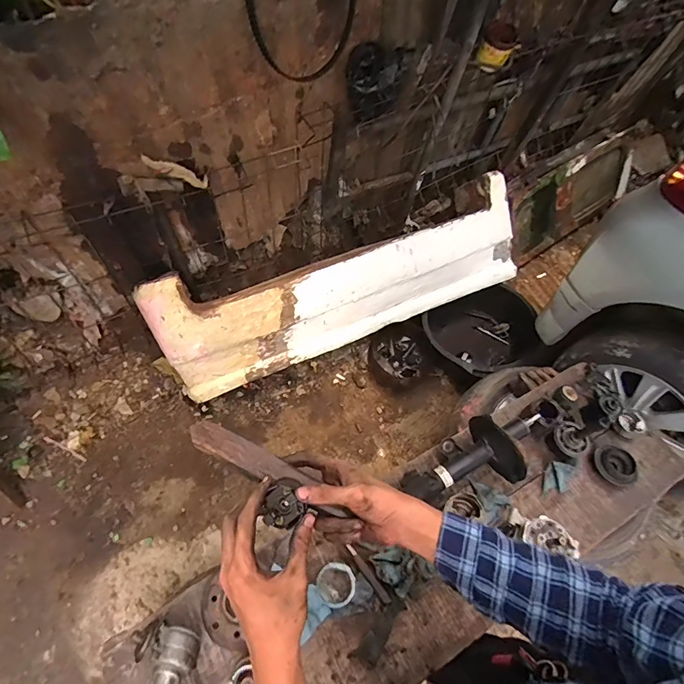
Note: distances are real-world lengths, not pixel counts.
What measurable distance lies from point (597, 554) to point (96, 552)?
1375mm

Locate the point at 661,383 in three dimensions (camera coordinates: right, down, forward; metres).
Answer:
(0.924, 0.119, 1.195)

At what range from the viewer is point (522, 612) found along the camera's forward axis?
15.70 inches

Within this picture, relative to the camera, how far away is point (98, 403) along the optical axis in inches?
55.13

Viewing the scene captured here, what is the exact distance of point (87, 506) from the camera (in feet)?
4.154

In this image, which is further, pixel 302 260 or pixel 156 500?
pixel 302 260

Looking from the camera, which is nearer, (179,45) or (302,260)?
(179,45)

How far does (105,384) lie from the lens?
142.3 centimetres

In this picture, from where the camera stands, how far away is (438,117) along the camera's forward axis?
4.019 ft

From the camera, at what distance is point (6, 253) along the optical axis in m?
1.040

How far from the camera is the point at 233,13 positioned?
830 mm

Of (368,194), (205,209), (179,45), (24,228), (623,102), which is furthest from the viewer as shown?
(623,102)

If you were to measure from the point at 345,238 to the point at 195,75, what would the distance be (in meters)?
0.923

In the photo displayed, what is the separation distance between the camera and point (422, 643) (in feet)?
2.508

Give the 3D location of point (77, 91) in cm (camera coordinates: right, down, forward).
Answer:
(-51.9, -49.2, 81.2)

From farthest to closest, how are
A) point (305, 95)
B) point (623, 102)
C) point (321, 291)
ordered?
point (623, 102) → point (321, 291) → point (305, 95)

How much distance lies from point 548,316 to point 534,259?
61.4cm

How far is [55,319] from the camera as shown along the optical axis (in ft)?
4.179

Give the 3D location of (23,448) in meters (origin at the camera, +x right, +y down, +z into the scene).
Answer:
(-0.993, 0.332, 1.290)

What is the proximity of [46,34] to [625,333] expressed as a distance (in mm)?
1585

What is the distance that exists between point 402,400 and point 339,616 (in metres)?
0.885

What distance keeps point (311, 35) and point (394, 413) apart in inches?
46.32
